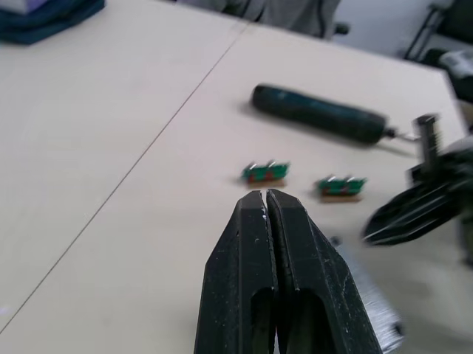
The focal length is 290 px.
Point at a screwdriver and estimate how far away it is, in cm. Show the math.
Position in the image: (357, 125)
Endpoints: (330, 132), (338, 104)
Span in pixels = sqrt((338 - 330)^2 + (132 - 104)^2) = 29 px
True span: about 3.5 cm
Distance from the camera = focal length * true span / span in pixels = 290 * 3.5 / 29 = 35.0 cm
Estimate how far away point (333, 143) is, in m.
0.378
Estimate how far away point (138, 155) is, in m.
0.315
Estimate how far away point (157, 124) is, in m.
0.355
